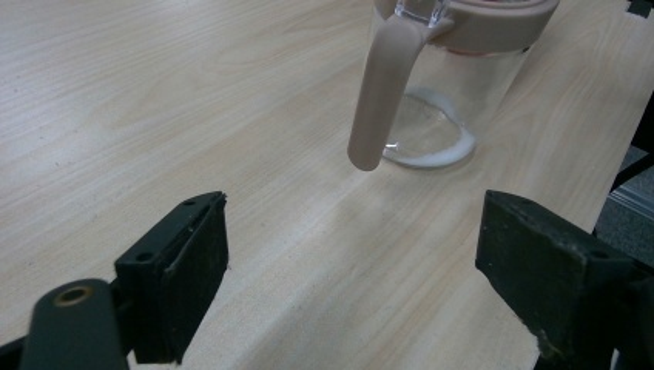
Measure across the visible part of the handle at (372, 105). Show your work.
Physical span ≈ 6.5 cm
Opposite edges: (348, 152), (418, 21)
Span in pixels = sqrt((418 - 348)^2 + (152 - 21)^2) = 149 px
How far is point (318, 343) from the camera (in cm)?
13.8
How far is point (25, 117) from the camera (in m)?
0.201
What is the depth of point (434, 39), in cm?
13.7
